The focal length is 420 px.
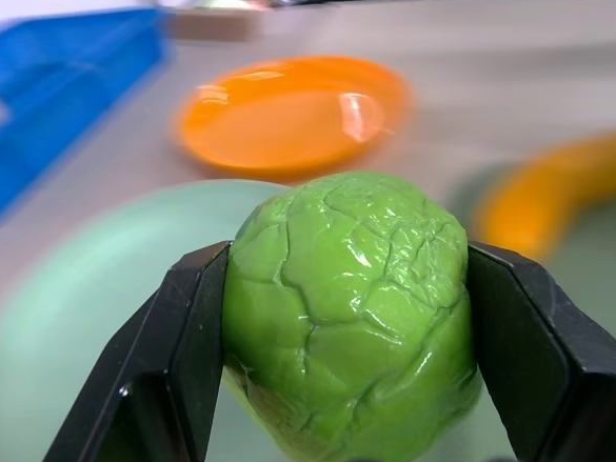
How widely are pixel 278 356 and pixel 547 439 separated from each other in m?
0.046

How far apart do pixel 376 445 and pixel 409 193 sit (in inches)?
2.10

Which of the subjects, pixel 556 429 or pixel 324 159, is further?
pixel 324 159

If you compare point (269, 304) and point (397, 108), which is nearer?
point (269, 304)

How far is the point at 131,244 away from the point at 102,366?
0.689 ft

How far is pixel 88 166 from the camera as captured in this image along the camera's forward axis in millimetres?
366

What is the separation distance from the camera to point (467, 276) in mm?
91

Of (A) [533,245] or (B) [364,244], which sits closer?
(B) [364,244]

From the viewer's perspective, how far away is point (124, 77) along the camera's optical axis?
46.0 centimetres

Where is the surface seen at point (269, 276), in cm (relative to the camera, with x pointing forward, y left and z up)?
(8.2, 0.8, -0.9)

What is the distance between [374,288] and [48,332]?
209 mm

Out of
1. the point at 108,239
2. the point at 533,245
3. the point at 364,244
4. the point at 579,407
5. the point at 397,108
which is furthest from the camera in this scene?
the point at 397,108

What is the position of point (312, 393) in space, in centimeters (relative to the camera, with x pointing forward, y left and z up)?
(7.5, -0.1, -2.9)

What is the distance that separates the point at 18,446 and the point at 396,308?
18.2 cm

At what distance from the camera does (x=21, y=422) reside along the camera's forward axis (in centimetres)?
18.0

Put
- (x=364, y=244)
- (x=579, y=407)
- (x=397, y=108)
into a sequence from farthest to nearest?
1. (x=397, y=108)
2. (x=364, y=244)
3. (x=579, y=407)

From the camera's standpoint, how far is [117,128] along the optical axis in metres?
0.414

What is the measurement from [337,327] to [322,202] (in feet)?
0.092

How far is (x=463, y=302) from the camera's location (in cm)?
8.6

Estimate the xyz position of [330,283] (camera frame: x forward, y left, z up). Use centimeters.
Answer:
(7.7, -0.4, -1.0)

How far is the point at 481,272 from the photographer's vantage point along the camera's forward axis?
86 millimetres

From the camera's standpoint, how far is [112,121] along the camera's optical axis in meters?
0.427

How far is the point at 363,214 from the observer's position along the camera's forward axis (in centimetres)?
8.7
